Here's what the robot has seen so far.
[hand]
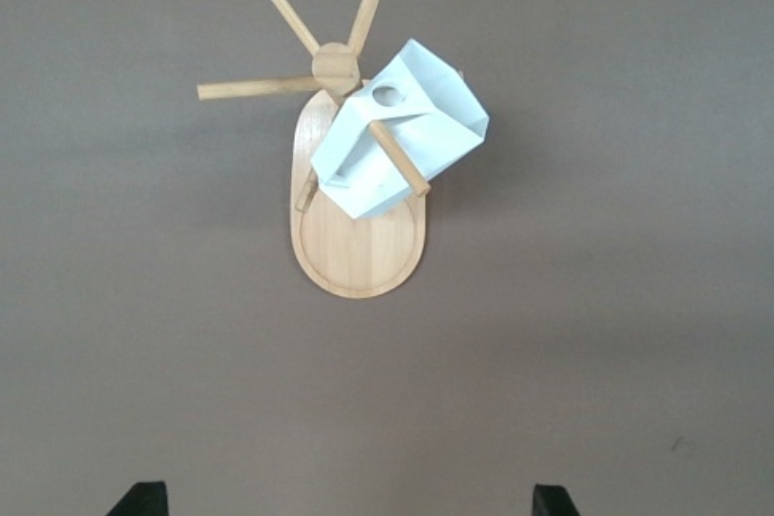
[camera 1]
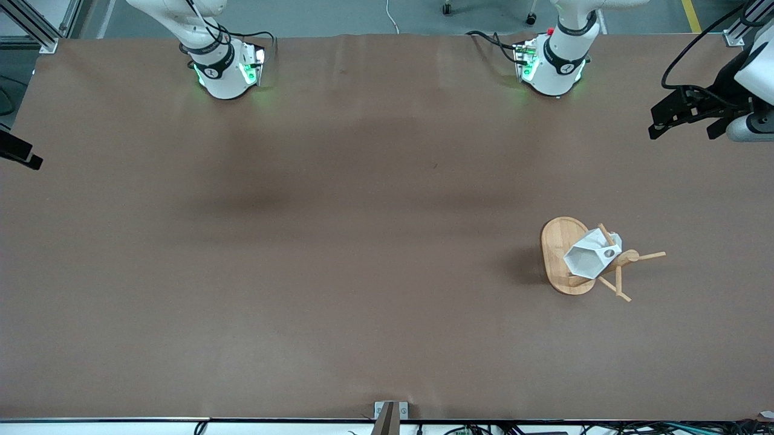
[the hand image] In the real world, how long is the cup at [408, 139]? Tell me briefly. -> Estimated 12.0 cm.
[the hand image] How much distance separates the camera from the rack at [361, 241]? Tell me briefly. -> Depth: 63.7 cm.
